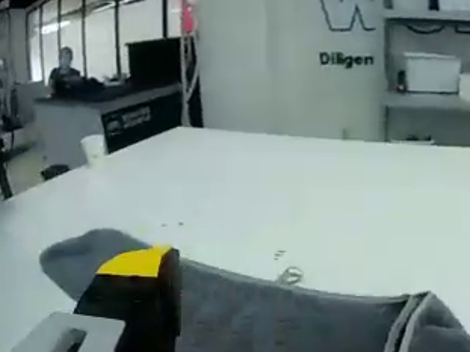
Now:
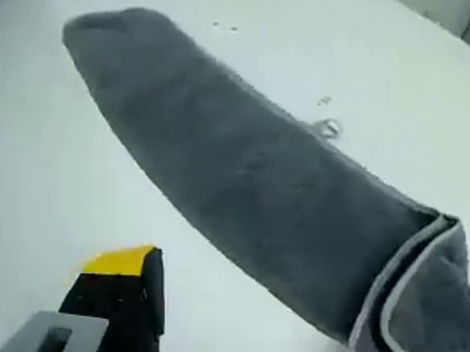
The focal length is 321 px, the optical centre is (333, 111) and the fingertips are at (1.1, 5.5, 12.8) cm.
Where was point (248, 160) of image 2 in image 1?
[238, 325]
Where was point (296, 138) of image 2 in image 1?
[269, 293]
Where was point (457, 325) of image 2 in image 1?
out of view
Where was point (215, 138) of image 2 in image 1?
[204, 317]
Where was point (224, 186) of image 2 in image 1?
[225, 351]
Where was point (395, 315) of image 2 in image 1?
out of view
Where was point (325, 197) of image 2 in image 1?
[312, 327]
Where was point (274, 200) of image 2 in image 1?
[272, 346]
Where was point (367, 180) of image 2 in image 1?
[342, 300]
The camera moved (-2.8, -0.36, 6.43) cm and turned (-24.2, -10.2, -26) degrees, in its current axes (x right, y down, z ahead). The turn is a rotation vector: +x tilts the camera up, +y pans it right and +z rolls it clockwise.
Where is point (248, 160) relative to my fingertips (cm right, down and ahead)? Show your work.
Match in image 1: (238, 325)
Lens distortion: too large to triangulate
Estimated depth ≈ 30.0 cm
Right of the camera ≈ -8.2 cm
Down from the camera ≈ 4.8 cm
Offset = (right, down, depth) - fingertips = (-8.2, 4.8, 30.0) - (1.1, 5.5, 12.8) = (-9.3, -0.7, 17.2) cm
Between the fingers? no
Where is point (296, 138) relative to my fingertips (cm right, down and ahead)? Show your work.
Match in image 1: (269, 293)
Lens distortion: too large to triangulate
Estimated depth ≈ 34.5 cm
Right of the camera = (x - centre x) * depth / focal length = (296 - 333) * 34.5 / 321 = -4.0 cm
Down from the camera = (y - centre y) * depth / focal length = (138 - 111) * 34.5 / 321 = 2.9 cm
Offset = (right, down, depth) - fingertips = (-4.0, 2.9, 34.5) - (1.1, 5.5, 12.8) = (-5.1, -2.6, 21.7) cm
Between the fingers? no
